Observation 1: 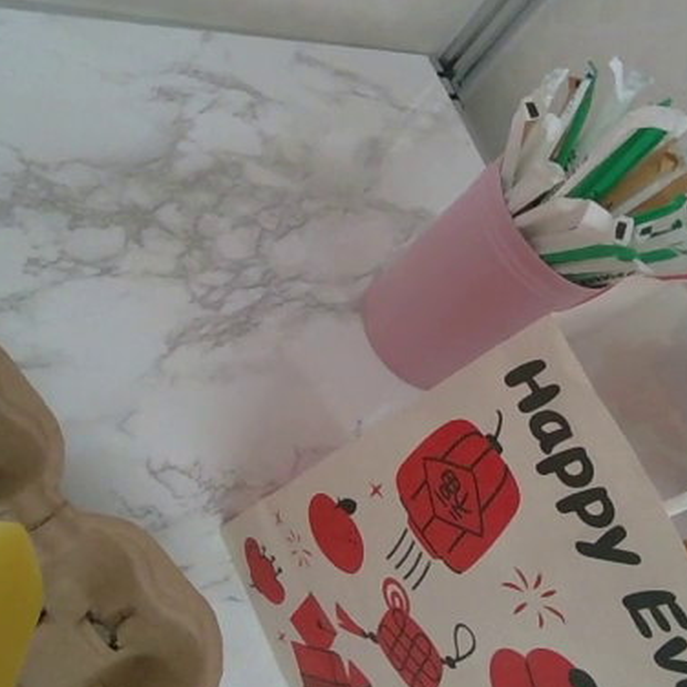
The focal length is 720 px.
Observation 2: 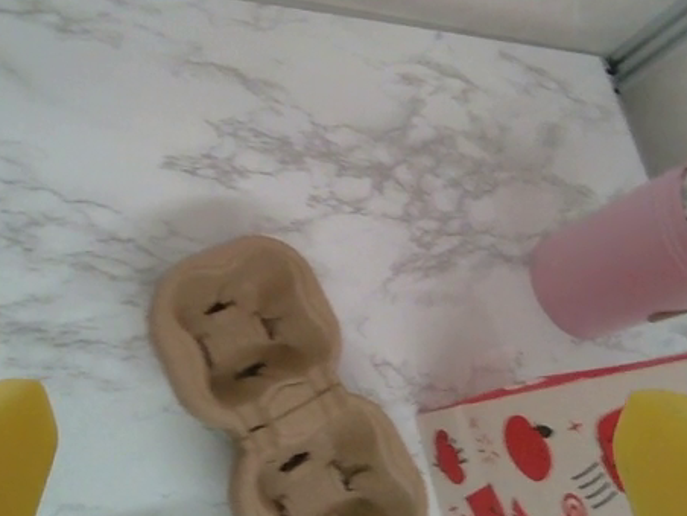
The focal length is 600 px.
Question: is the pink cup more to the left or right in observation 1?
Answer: right

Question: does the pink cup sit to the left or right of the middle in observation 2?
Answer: right

